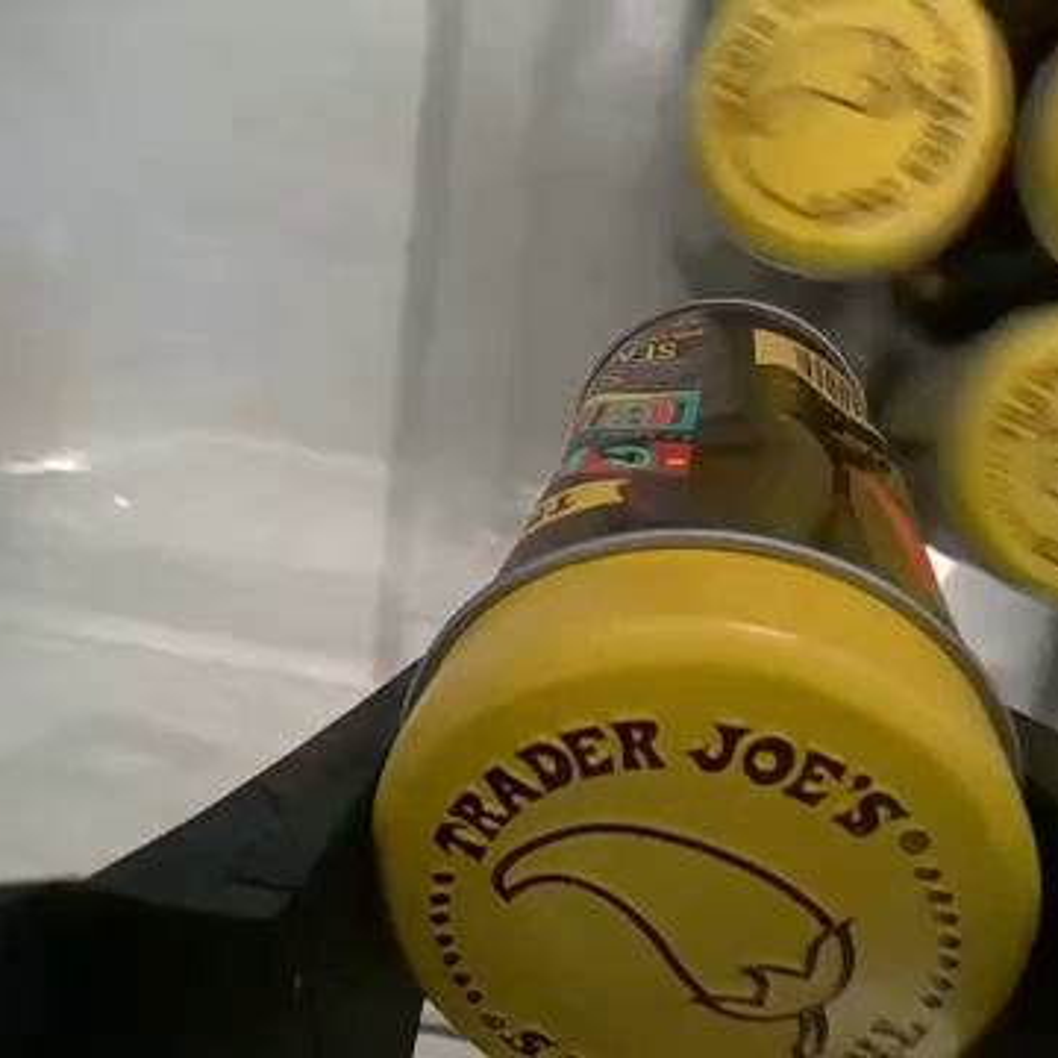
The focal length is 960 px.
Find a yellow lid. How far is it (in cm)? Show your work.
Pixel: (850, 92)
Edges: (695, 138), (1006, 138)
Apparent size = 1006 - 695 = 311 px
Actual size ≈ 4.9 cm
Distance = focal length × actual size / apparent size = 960 × 4.9 / 311 = 15.1 cm
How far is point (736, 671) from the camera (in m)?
0.062
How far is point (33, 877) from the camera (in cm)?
29.8
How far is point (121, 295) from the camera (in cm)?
27.9
